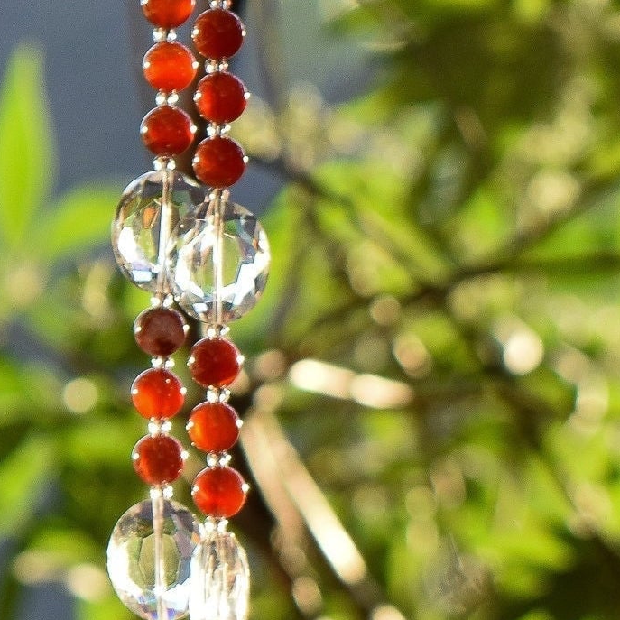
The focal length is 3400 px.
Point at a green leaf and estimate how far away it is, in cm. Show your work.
Location: (18, 152)
Opposite edges: (6, 252), (27, 46)
Apparent span = sqrt((27 - 6)^2 + (252 - 46)^2) = 207 px
Physical span ≈ 3.6 cm
Depth = focal length * physical span / apparent span = 3400 * 3.6 / 207 = 59.1 cm
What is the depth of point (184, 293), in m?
0.38
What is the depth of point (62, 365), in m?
0.58
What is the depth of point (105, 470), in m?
0.57
